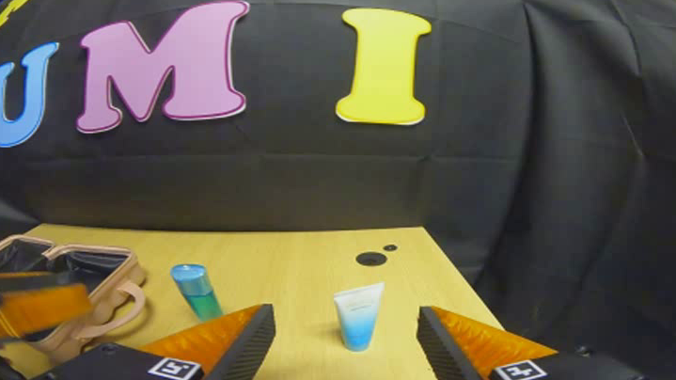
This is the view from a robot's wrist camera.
Question: the depth at the point at (x=321, y=206)? (Unit: cm) Reply in plain English.
Answer: It's roughly 60.5cm from the lens.

Question: What distance separates the upright blue-white tube at (x=358, y=315) from the camera? (Unit: cm) Reply in plain English.
Answer: About 28.4cm.

Question: Tell me the distance from the camera to the point at (x=235, y=216). (Unit: cm) Reply in plain English.
Answer: The depth is 59.4cm.

